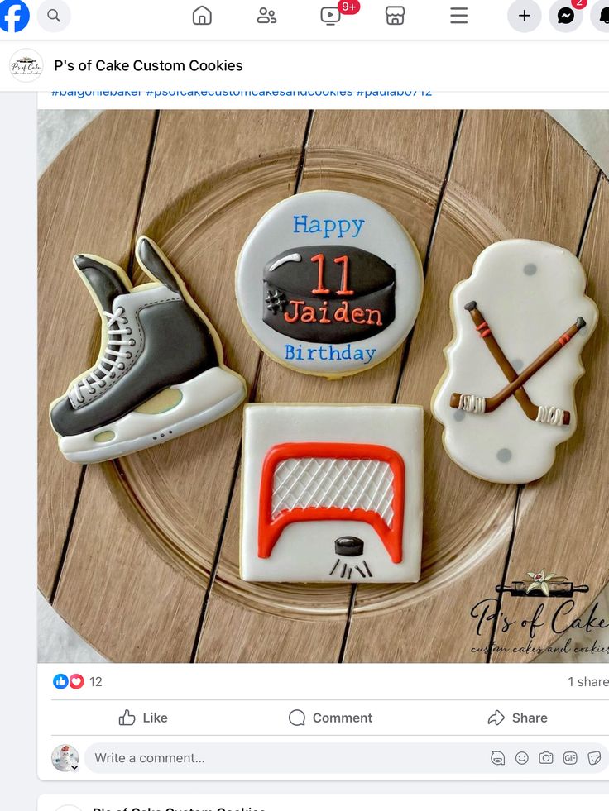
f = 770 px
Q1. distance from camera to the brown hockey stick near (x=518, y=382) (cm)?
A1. Roughly 32.3 cm.

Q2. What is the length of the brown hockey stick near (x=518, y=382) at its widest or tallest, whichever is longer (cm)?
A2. Around 6.1 cm, longest side.

